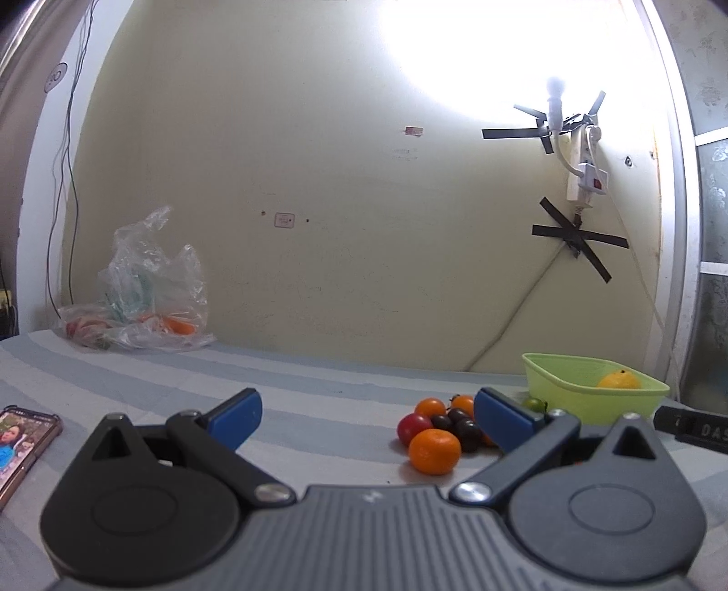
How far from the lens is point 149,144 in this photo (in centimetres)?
51.6

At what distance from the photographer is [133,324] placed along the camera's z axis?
411 mm

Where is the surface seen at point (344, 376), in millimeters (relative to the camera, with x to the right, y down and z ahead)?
(-38, 87, 455)

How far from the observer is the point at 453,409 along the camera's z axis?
31.0cm

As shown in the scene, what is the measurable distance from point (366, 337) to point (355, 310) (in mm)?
49

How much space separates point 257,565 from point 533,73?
76.2cm

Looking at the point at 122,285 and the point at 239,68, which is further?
the point at 239,68

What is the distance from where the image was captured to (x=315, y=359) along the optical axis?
52.3 centimetres

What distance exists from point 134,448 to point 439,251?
1.730 ft

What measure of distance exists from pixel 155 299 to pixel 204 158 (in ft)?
0.890

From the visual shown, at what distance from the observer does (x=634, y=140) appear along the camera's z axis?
0.503m

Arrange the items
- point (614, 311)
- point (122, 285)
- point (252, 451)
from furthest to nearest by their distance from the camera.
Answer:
point (614, 311) > point (122, 285) > point (252, 451)

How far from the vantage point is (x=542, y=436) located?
0.257 feet

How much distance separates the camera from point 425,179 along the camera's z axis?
0.529 m

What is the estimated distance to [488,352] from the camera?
56.8 cm

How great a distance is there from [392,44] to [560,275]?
0.535 m

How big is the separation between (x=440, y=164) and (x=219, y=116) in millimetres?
421

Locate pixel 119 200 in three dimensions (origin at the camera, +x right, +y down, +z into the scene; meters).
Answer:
(-0.526, -0.233, 0.532)

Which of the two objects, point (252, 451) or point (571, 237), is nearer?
point (252, 451)

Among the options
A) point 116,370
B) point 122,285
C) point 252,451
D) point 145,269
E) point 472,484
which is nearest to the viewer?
point 472,484

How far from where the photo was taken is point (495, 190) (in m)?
0.529

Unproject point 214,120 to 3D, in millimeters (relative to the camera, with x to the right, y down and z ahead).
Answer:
(-295, -361, 513)

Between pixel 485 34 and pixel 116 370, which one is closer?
pixel 116 370
